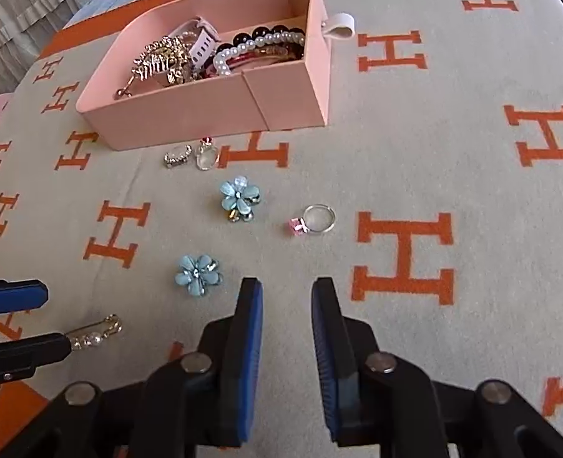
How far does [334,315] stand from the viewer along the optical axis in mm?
100

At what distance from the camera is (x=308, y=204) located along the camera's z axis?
19.8 centimetres

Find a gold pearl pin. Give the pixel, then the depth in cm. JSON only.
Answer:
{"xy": [94, 332], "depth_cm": 19.8}

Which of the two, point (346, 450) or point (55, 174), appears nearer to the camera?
point (346, 450)

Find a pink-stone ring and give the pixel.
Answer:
(314, 222)

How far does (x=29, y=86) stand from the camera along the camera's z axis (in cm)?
41.7

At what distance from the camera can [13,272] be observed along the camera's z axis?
251mm

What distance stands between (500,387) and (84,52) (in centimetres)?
51.4

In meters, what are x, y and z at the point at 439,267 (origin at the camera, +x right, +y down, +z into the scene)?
(0.071, 0.019, 0.161)

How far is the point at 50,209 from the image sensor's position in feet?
0.878

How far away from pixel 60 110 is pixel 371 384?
401 mm

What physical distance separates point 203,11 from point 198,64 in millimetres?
68

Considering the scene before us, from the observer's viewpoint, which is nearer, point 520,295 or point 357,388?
point 357,388

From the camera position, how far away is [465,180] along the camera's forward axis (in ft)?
0.575

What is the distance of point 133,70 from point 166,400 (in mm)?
270

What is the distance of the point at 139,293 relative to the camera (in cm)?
20.4

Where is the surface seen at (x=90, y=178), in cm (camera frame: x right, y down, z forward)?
(-14.8, -3.6, 26.8)

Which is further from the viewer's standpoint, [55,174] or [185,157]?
[55,174]

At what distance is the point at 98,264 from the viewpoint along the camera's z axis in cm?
22.3

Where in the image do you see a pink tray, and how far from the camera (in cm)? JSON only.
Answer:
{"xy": [185, 115], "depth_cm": 22.7}
